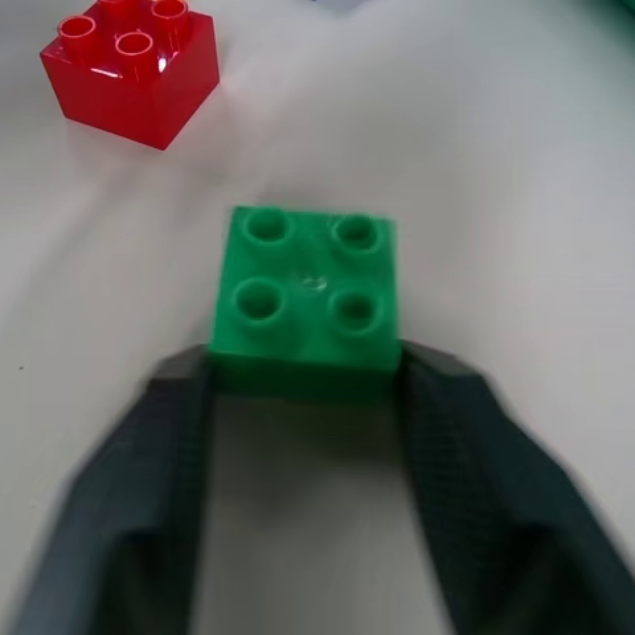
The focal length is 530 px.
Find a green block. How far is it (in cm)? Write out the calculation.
Location: (307, 306)
Edge pixels: (300, 397), (315, 212)
Span in pixels = √((315 - 300)² + (397 - 212)²) = 186 px
Physical span ≈ 3.3 cm
Distance = focal length · physical span / span in pixels = 530 · 3.3 / 186 = 9.4 cm
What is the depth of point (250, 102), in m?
0.14
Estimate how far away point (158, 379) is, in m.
0.08
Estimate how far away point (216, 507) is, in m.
0.09
